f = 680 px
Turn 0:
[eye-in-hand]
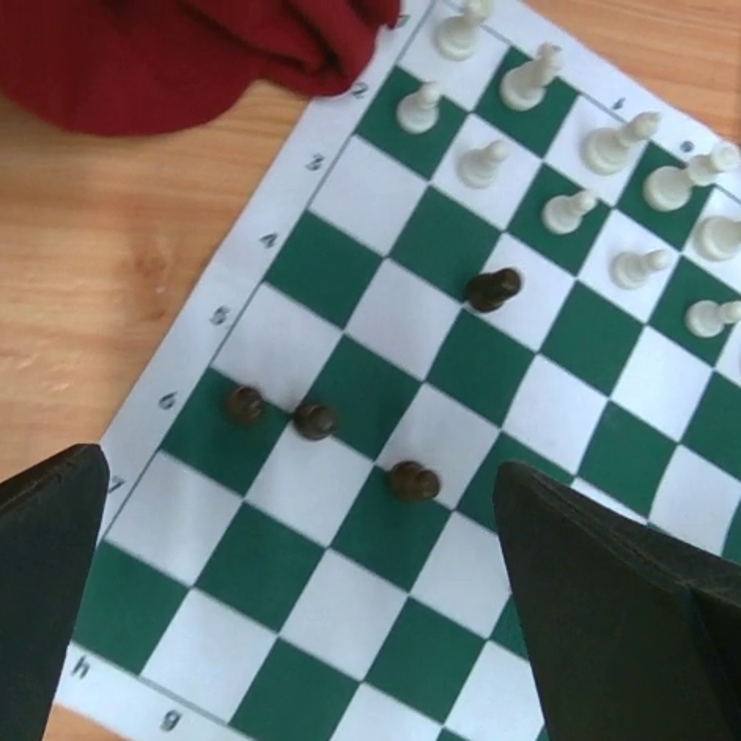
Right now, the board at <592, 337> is 19 centimeters from the gripper tips.
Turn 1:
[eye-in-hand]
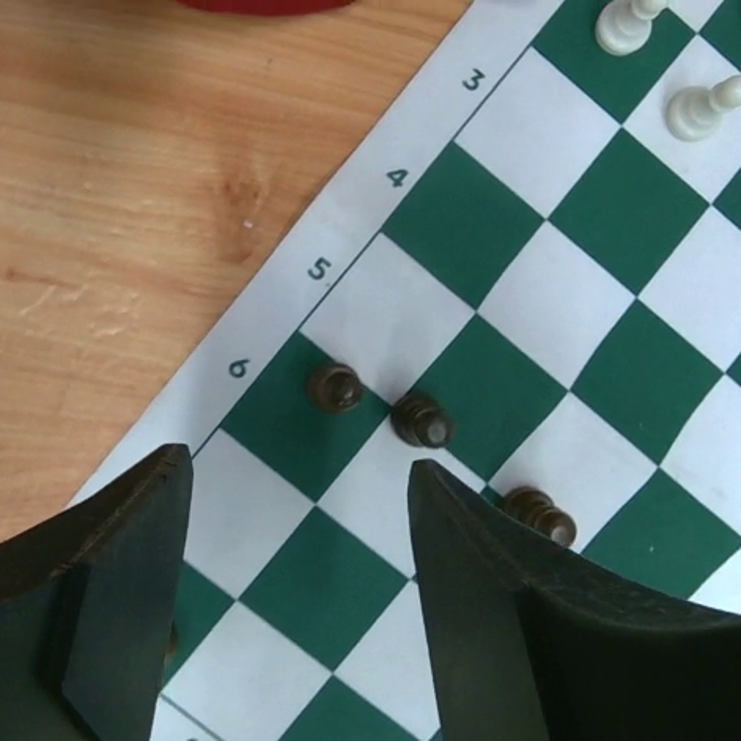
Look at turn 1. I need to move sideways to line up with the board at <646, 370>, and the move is 11 centimeters to the right.
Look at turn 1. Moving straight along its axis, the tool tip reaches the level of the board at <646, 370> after 6 centimeters.
